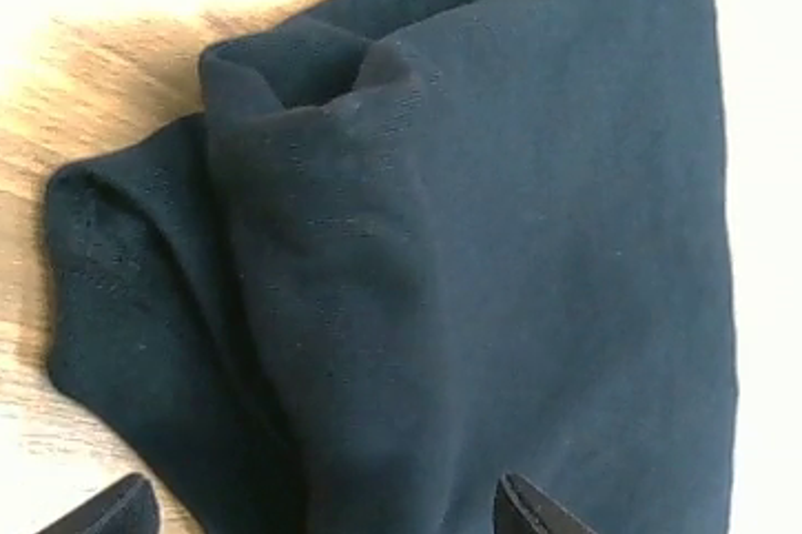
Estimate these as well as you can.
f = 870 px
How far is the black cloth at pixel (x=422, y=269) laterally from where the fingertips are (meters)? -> Close to 0.020 m right.
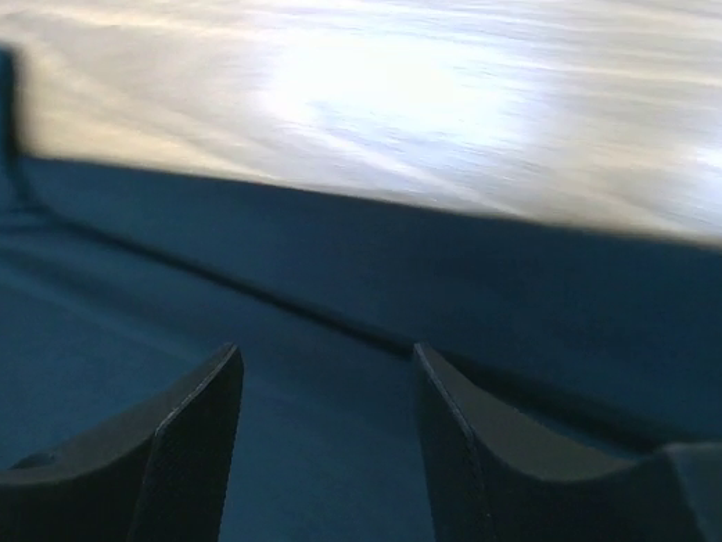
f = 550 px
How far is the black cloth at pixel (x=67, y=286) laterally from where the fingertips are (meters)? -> Close to 0.146 m left.
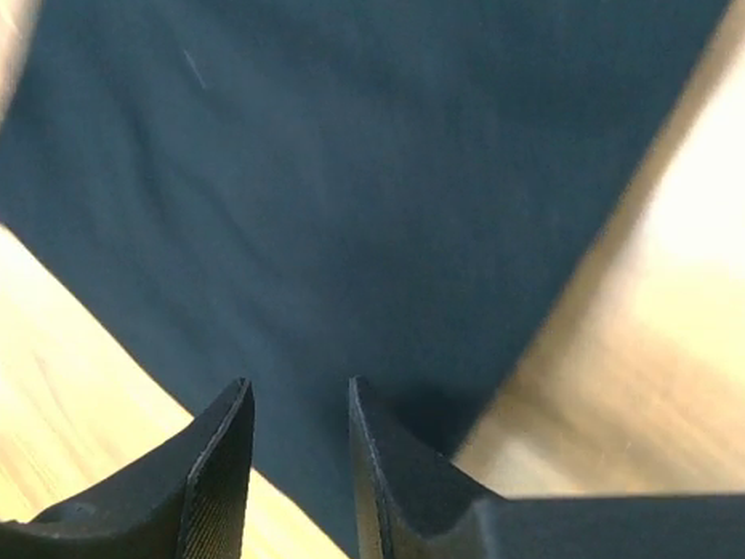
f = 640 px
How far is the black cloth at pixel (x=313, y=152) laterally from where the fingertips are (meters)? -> Close to 0.003 m right.
